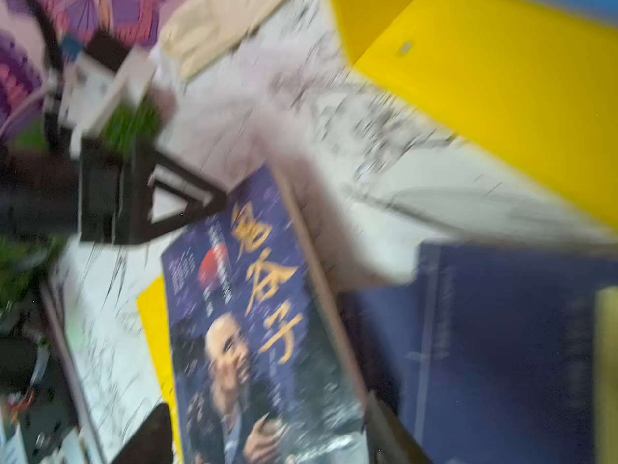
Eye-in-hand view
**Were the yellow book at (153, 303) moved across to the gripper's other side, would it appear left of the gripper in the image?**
No

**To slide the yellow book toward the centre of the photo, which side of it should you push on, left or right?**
Left

